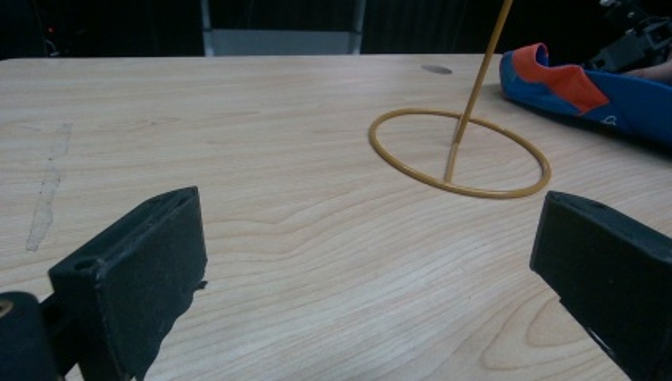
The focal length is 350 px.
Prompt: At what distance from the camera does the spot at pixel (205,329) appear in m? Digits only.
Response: 0.146

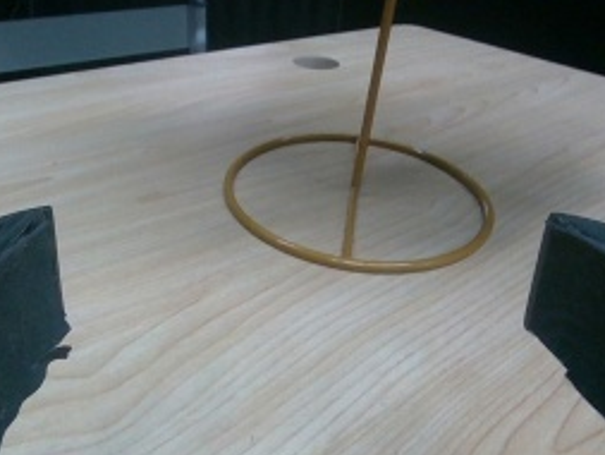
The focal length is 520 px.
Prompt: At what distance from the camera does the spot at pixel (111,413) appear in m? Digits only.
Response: 0.178

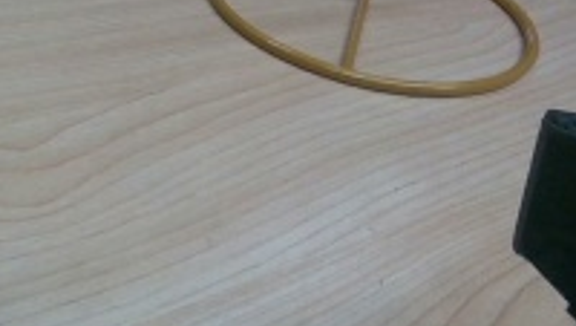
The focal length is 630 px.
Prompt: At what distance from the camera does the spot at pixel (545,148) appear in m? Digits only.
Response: 0.095

